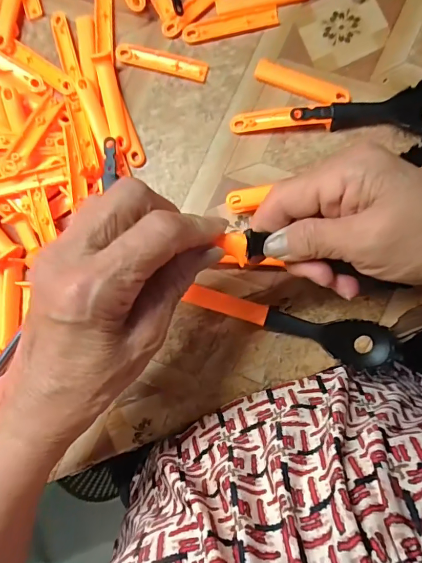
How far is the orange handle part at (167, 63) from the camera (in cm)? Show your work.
Edges: (115, 51), (207, 73)
Actual size ≈ 7.7 cm
Size in the image = √((207 - 115)² + (73 - 51)²) = 95 px
Focal length ≈ 400 px
Depth = focal length · actual size / size in the image = 400 · 7.7 / 95 = 32.4 cm
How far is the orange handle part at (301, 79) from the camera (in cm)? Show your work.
Edges: (255, 68), (349, 101)
Actual size ≈ 7.8 cm
Size in the image = √((349 - 255)² + (101 - 68)²) = 100 px
Depth = focal length · actual size / size in the image = 400 · 7.8 / 100 = 31.2 cm
